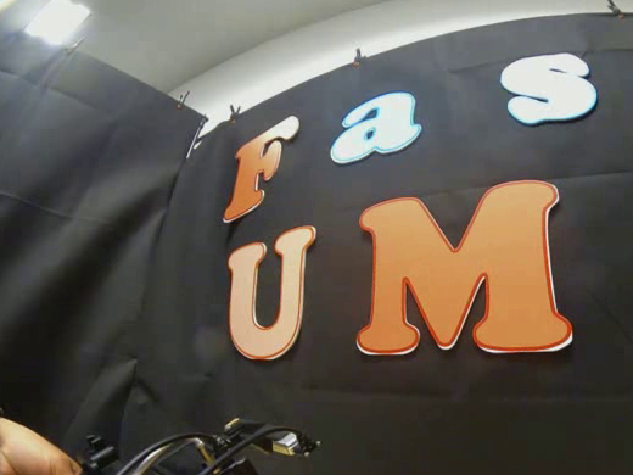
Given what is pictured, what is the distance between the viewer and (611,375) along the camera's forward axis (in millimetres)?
385

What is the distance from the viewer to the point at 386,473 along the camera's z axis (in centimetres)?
54.0

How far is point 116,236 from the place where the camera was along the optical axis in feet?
3.926

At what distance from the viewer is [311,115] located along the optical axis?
1.143 m

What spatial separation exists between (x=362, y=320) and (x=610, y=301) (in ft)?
1.422

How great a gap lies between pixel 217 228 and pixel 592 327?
1036mm

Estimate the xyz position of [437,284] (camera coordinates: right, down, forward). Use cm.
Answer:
(20.2, 8.7, 62.7)

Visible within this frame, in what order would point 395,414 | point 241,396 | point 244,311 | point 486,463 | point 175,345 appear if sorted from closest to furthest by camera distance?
point 486,463, point 395,414, point 241,396, point 244,311, point 175,345

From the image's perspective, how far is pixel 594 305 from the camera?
1.449 feet

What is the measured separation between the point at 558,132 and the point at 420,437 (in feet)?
2.201

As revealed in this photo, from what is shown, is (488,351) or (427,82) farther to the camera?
(427,82)

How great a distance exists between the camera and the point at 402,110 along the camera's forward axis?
0.901 meters

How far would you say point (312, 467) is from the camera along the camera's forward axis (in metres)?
0.636

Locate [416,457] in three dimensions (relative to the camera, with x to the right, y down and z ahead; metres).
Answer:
(0.148, 0.398, 0.519)

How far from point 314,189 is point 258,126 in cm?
54.5

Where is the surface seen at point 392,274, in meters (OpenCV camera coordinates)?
(0.137, 0.076, 0.696)

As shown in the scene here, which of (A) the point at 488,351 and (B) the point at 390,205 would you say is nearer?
(A) the point at 488,351

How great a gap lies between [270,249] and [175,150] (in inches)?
31.53

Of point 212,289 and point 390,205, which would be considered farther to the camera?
point 212,289

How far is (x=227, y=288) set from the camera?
1026 millimetres

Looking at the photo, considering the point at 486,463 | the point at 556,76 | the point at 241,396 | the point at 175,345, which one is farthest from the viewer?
the point at 175,345

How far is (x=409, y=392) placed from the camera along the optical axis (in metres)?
0.580

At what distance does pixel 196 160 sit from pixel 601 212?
52.87 inches
